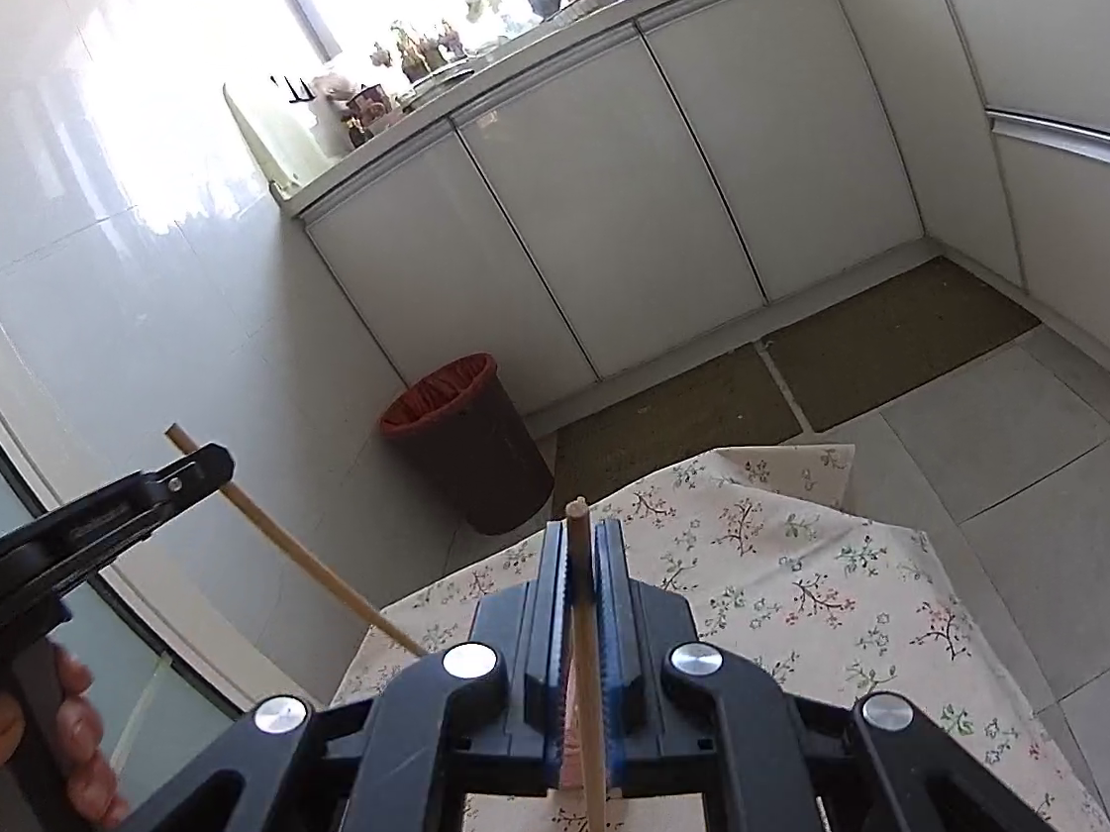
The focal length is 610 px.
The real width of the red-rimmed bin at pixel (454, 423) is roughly 22 cm.
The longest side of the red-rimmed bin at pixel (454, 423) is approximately 37 cm.
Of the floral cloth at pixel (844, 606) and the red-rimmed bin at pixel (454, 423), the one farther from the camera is the red-rimmed bin.
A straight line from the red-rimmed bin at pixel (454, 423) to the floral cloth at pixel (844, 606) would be 81 cm long.
